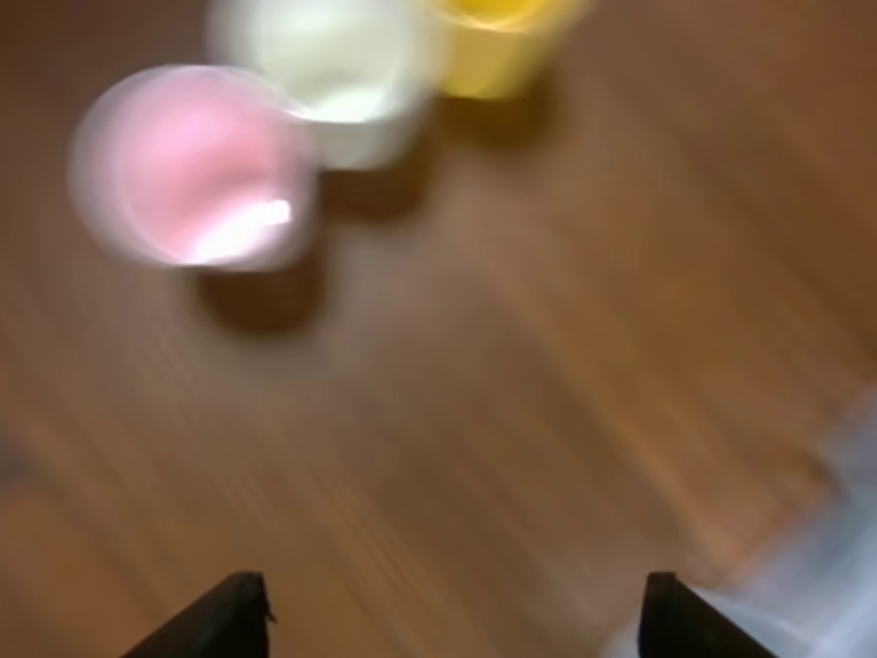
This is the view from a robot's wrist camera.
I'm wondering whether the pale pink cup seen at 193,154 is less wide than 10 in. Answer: yes
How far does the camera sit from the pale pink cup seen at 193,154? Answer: Measured from the camera, the pale pink cup seen at 193,154 is 29.7 cm away.
